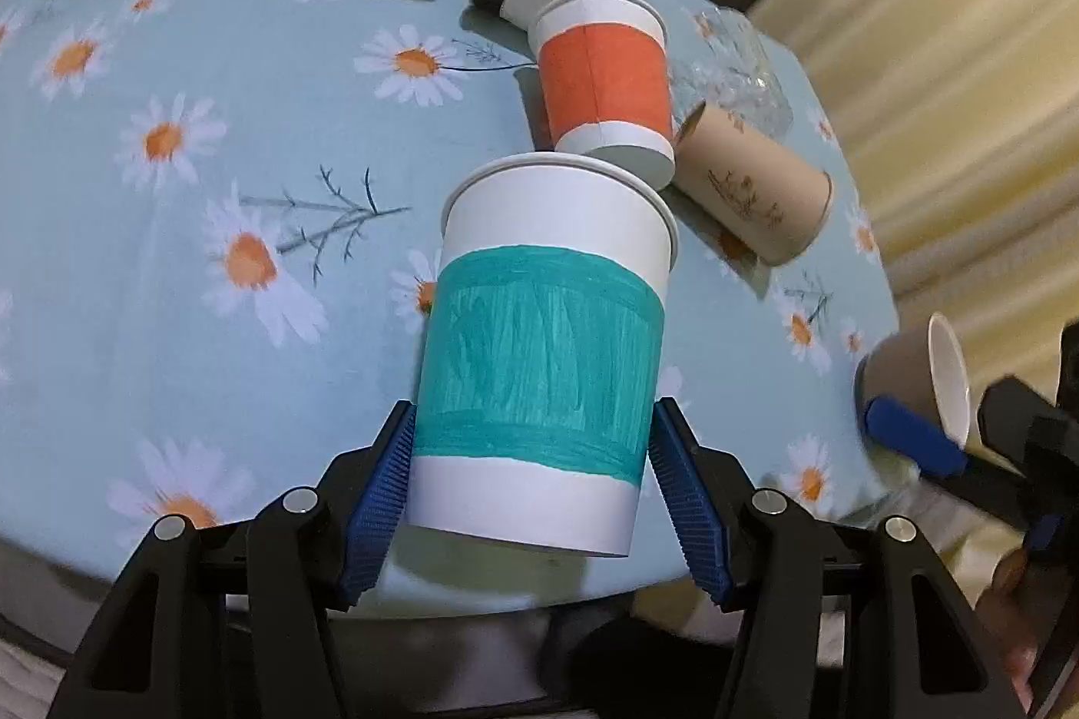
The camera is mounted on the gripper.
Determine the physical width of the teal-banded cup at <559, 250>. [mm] 55 mm.
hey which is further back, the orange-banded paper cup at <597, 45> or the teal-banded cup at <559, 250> The orange-banded paper cup.
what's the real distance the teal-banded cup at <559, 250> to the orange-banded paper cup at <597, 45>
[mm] 141 mm.
